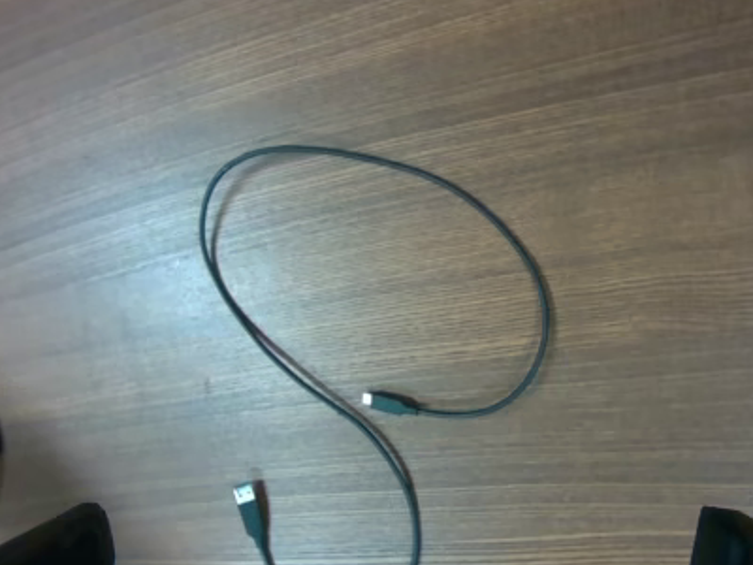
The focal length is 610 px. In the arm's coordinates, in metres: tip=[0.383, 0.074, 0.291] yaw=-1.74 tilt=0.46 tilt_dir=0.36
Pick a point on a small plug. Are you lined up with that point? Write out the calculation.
Small plug: pixel (386, 402)
Going straight down, the gripper lands at: (529, 353)
Offset right in the image ≈ -0.093 m
Offset up in the image ≈ -0.036 m
Image right, in the arm's axes = (cos(yaw), sin(yaw)) = (cos(-1.74), sin(-1.74)) = (-0.168, -0.986)
Image up, in the arm's axes = (-sin(yaw), cos(yaw)) = (0.986, -0.168)
Move = offset right * image right + offset up * image up = -0.093 * (-0.168, -0.986) + (-0.036) * (0.986, -0.168) = (-0.020, 0.098) m
Target = tip + move = (0.383, 0.074) + (-0.020, 0.098) = (0.363, 0.172) m
Distance to move = sqrt((-0.020)^2 + 0.098^2) = 0.100 m
Lined up (within 0.02 m)? 0.100 >= 0.02, so no
